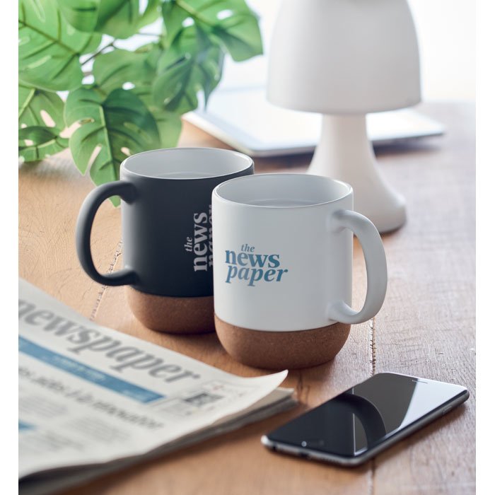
Determine whether the black ceramic mug seen at [165, 233] is narrower than 0.2 m.
[1] No [2] Yes
2

Determine whether the white ceramic mug seen at [290, 268] is narrower than 0.048 m.
[1] No [2] Yes
1

